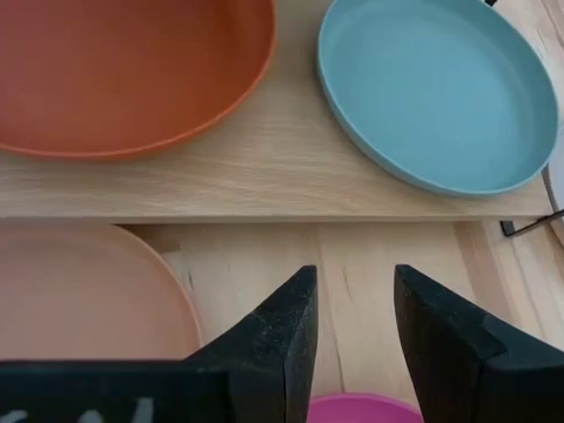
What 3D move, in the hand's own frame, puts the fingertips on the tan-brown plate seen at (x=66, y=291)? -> 15.9 cm left; 6.2 cm down; 8.9 cm forward
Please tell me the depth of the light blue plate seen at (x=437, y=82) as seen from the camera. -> Approximately 29.0 cm
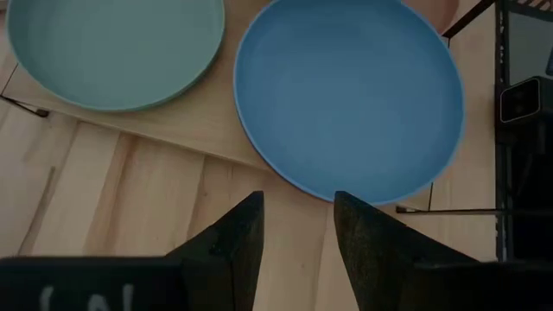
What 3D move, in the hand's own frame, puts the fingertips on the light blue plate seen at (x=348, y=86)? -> 5.3 cm right; 3.0 cm up; 16.5 cm forward
